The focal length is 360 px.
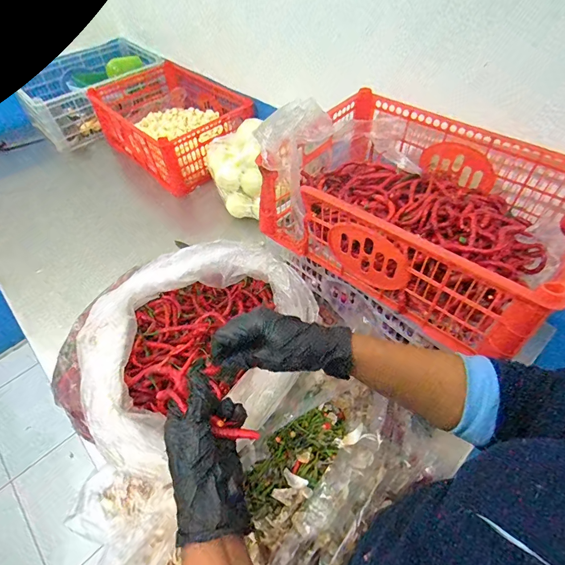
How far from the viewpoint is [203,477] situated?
11.71 inches

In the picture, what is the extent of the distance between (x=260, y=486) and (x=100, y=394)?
0.212 meters

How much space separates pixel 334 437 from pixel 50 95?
1356 mm

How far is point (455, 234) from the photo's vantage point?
482 millimetres

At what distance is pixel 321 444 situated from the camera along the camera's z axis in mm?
431

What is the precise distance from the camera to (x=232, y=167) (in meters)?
0.769

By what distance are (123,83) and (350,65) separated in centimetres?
76.3

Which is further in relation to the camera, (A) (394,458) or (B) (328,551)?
(A) (394,458)

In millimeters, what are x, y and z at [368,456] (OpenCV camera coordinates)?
(102, 207, 425)

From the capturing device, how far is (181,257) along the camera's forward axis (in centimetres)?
51.9

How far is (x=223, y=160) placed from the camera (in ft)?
2.552

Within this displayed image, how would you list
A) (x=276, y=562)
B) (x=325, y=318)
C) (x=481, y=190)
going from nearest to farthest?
(x=276, y=562) < (x=481, y=190) < (x=325, y=318)

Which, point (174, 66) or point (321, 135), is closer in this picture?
point (321, 135)

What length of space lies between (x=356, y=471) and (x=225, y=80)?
103.1cm

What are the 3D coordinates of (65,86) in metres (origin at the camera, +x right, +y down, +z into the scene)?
(-0.712, -0.644, 1.173)

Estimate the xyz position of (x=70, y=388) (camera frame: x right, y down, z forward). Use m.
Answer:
(-0.280, 0.139, 0.471)

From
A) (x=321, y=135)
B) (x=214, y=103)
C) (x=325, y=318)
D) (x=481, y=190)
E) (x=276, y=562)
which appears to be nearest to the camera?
(x=276, y=562)

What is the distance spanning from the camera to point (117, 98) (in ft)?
3.480

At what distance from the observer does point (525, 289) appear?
33.3 cm

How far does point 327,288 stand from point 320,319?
0.212 feet

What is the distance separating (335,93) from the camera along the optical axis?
27.41 inches

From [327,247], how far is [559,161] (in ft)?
1.103

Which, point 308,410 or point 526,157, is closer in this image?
point 308,410
